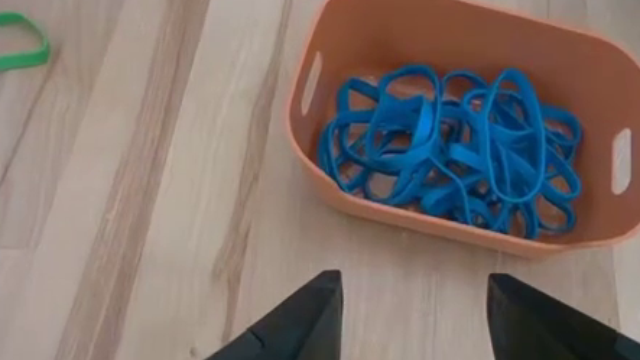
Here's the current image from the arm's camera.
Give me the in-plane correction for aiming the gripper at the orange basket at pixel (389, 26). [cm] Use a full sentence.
The end effector points straight at the orange basket after shifting 0.3 cm left and 6.0 cm up.
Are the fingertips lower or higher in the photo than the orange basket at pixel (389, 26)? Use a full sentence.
The fingertips are lower in the photo.
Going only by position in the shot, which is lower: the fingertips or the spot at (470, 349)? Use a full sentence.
In the shot, the spot at (470, 349) appears lower than the fingertips.
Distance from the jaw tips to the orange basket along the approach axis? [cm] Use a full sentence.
The approach-axis offset between the TCP and the orange basket is 15.3 cm.
